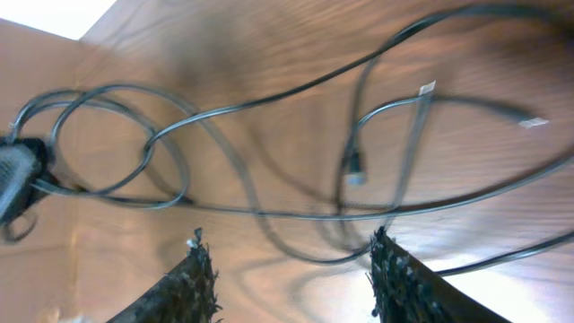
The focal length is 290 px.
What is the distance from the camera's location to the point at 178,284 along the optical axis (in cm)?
7.1

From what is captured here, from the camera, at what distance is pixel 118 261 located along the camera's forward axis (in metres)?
0.636

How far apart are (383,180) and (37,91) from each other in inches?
37.29

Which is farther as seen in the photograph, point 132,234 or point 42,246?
point 42,246

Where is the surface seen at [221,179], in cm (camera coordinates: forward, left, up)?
(41.3, 8.8, -2.8)

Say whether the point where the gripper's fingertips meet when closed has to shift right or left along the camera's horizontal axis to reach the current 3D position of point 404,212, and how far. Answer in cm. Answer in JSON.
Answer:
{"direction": "right", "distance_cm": 10.6}

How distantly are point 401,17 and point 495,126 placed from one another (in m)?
0.123

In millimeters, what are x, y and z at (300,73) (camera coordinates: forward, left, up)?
(328, -19, 98)

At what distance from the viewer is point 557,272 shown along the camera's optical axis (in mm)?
191

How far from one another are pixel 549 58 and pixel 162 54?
0.537 m

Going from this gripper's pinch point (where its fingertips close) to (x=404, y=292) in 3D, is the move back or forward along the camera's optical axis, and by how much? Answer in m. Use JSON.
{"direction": "back", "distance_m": 0.029}

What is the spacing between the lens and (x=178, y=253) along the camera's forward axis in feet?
1.582

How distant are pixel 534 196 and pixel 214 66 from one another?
0.394m

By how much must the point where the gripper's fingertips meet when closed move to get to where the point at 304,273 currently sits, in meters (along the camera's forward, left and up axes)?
(0.226, -0.022, -0.090)

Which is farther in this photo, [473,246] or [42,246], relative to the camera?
[42,246]

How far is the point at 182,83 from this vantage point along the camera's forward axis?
0.485 metres

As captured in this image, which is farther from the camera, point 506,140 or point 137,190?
point 137,190

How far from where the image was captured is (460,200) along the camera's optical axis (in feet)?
0.743

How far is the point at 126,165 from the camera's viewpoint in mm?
613

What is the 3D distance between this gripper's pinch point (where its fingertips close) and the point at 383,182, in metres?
0.194

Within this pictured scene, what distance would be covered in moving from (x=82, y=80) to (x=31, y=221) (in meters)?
0.403

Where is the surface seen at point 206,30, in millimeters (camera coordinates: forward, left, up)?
(443, 119, 199)

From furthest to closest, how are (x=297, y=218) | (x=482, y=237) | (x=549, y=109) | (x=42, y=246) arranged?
1. (x=42, y=246)
2. (x=297, y=218)
3. (x=482, y=237)
4. (x=549, y=109)

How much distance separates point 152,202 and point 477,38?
539 millimetres

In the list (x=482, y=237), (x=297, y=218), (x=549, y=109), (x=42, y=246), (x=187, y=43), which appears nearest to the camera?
(x=549, y=109)

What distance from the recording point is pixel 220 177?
41.6 centimetres

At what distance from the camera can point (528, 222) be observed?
200 mm
